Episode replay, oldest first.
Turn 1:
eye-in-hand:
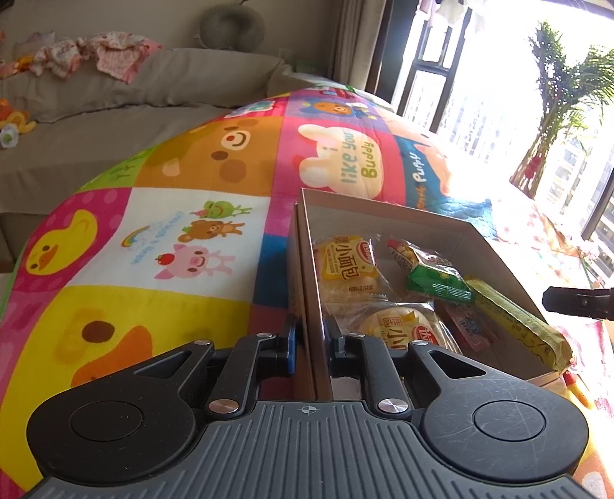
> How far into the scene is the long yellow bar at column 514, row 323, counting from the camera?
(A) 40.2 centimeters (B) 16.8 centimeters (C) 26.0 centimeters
B
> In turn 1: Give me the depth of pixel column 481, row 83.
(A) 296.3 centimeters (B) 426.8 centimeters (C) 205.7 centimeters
C
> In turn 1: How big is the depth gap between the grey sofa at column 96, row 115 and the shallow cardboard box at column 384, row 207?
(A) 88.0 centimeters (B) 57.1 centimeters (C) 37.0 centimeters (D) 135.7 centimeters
B
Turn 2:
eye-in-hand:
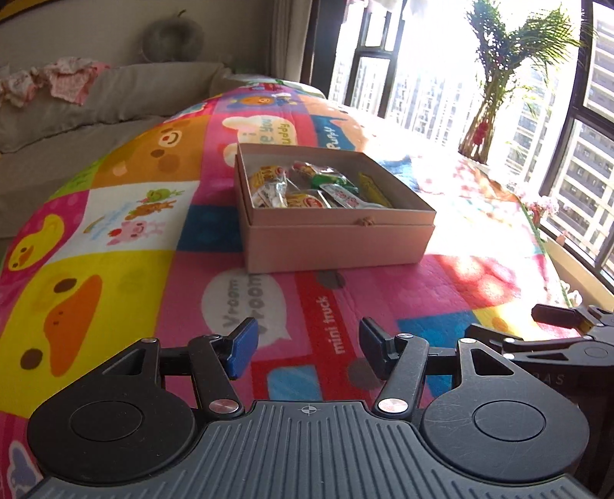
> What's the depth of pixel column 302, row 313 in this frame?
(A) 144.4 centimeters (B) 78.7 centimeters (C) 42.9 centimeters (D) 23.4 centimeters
D
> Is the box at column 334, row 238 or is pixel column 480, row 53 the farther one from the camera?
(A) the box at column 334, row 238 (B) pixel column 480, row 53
B
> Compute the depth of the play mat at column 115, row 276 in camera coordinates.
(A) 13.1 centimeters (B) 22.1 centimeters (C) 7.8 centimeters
B
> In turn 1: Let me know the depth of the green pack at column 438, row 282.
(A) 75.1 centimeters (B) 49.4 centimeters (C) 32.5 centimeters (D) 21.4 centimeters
D
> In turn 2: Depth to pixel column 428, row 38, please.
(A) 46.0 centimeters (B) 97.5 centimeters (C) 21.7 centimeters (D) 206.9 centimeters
D
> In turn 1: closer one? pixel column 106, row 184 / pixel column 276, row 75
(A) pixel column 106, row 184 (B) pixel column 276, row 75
A
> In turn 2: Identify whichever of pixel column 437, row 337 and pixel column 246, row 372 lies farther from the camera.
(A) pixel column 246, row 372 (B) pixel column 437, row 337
B
